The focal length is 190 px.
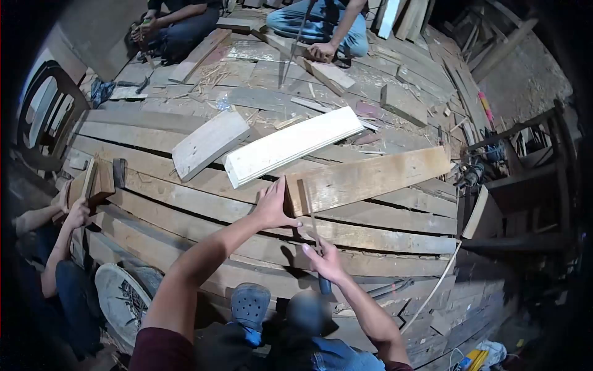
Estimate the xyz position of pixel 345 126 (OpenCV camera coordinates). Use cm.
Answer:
(15.2, -19.4, 61.2)

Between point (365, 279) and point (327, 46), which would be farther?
point (327, 46)

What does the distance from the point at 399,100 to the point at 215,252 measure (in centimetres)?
98.6

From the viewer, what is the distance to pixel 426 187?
65.5cm

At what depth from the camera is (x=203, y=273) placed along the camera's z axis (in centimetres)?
26.9

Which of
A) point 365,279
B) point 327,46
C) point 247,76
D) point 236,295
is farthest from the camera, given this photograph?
point 247,76

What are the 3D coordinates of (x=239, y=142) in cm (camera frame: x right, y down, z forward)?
(-18.8, -12.8, 55.2)

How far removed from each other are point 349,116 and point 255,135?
0.33 meters

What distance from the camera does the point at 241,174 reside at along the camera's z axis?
20.31 inches

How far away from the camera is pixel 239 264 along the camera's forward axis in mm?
517

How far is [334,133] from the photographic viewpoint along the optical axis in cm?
59.5

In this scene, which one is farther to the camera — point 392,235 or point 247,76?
point 247,76

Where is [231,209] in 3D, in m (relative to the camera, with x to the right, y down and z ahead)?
(-0.200, 0.073, 0.524)

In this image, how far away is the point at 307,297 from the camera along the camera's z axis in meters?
0.48

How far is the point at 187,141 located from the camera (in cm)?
48.5

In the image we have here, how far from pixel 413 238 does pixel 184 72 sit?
1.27 metres

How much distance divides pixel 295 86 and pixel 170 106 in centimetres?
58.3

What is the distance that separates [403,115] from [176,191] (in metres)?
1.02

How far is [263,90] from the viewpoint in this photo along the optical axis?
74.6cm

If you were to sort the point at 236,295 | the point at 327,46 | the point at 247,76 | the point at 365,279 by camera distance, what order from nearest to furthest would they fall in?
the point at 236,295
the point at 365,279
the point at 327,46
the point at 247,76

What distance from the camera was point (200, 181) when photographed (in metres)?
0.52

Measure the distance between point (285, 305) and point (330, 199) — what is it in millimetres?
398

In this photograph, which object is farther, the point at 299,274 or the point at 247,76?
the point at 247,76
